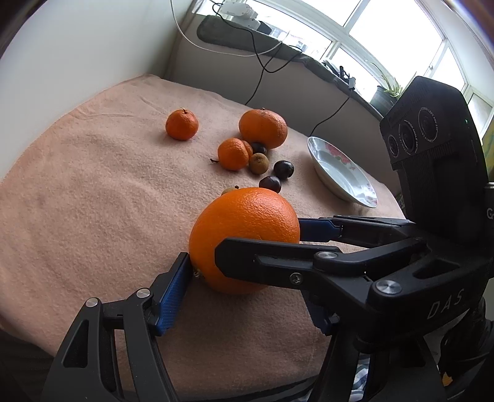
For an arm entering from the left edge of the camera's view, which of the potted plant @ column 385, row 98 or the brownish round fruit @ column 258, row 162 is first in line? -> The brownish round fruit
To slide the smaller oblong orange fruit @ column 232, row 152 away from the potted plant @ column 385, row 98, which way do I push it, left or right, from the camera's view? -> Left
Scrolling through this picture from its upper end, which of the potted plant @ column 385, row 98 or the brownish round fruit @ column 258, row 162 do you come across first? -> The potted plant
